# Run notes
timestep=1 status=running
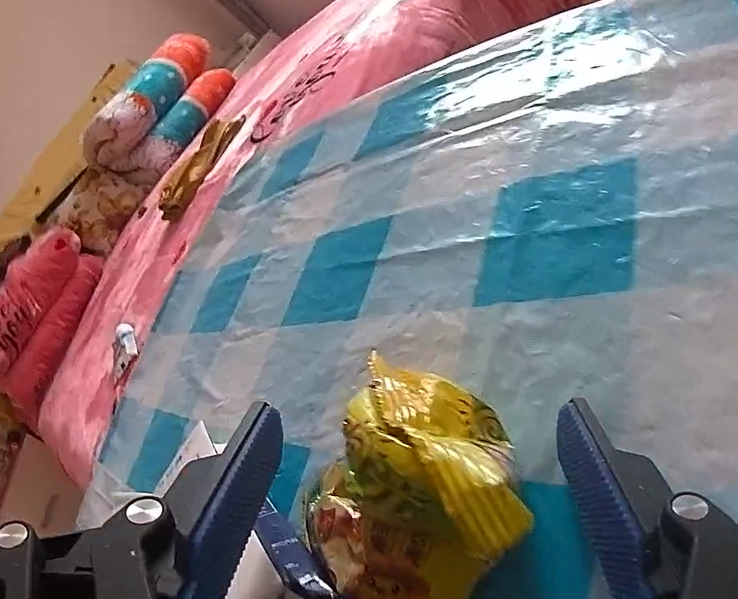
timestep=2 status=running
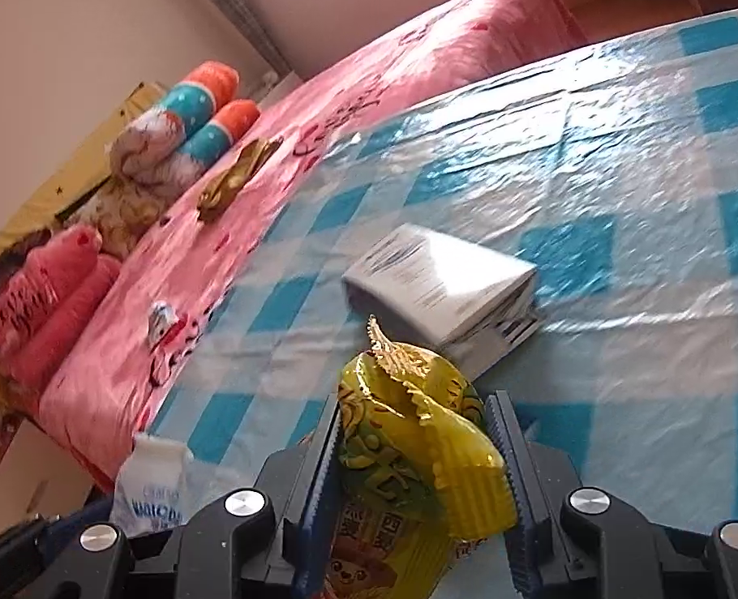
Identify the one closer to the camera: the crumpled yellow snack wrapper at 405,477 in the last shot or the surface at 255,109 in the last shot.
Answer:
the crumpled yellow snack wrapper at 405,477 in the last shot
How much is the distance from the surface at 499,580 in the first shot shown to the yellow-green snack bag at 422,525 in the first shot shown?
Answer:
3.0cm
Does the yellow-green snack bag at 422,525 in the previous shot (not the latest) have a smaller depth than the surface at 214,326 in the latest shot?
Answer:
yep
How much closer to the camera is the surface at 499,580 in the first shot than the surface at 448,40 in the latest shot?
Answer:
93.7cm
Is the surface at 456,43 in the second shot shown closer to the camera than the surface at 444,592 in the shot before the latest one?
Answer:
nope
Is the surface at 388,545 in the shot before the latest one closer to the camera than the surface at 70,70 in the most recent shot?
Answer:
yep
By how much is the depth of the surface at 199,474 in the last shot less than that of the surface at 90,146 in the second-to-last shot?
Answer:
162.7cm
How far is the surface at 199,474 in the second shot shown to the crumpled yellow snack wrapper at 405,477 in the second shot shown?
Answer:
25.5cm
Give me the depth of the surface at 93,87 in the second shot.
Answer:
235.8cm
